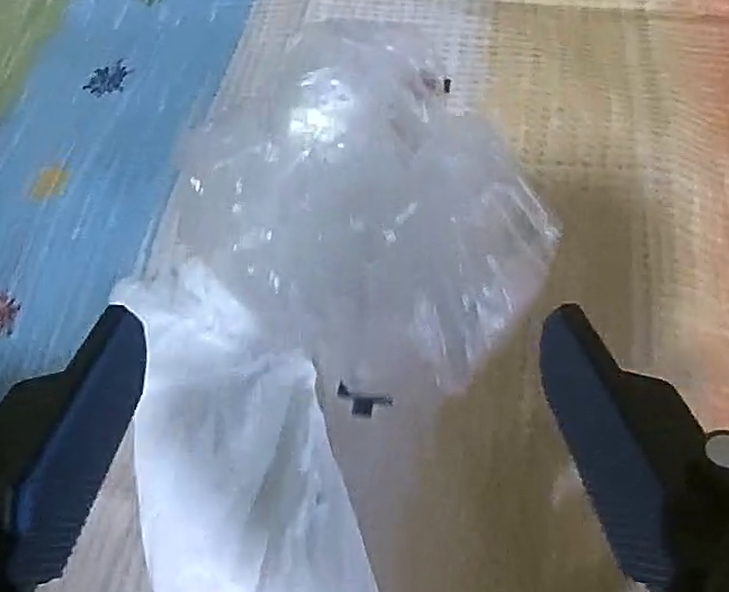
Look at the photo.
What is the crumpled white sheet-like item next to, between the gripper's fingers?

The clear crinkled plastic

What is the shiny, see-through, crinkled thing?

It is a piece of crumpled clear plastic.

is the crumpled white plastic wrapper at <253, 502> closer than 12 centimetres to the camera

No

Which is closer: pixel <352, 374>, pixel <33, 467>?

Pixel <33, 467>

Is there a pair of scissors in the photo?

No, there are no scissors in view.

